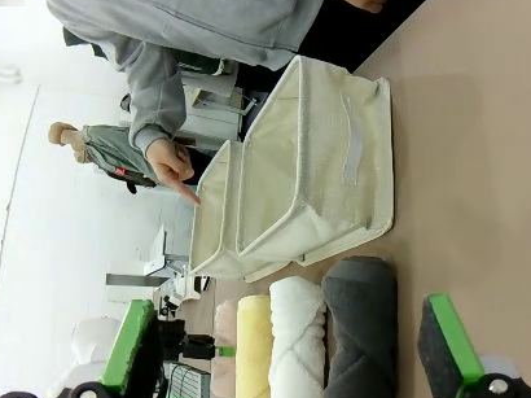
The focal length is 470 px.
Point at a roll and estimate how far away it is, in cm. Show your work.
Position in the image: (299, 351)
Endpoints: (272, 352), (324, 352)
Span in the image = 324 - 272 = 52 px
Actual span ~ 7.2 cm
Depth = focal length * actual span / span in the image = 470 * 7.2 / 52 = 65.1 cm
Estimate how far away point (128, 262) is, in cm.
537.7
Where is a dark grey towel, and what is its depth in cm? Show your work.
Position in the image: (359, 287)
Endpoints: (336, 350), (396, 350)
Span in the image = 396 - 336 = 60 px
Actual span ~ 6.7 cm
Depth = focal length * actual span / span in the image = 470 * 6.7 / 60 = 52.5 cm
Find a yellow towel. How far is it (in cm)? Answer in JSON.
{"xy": [253, 355], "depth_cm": 78.6}
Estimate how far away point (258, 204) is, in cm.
78.8
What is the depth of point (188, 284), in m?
2.46
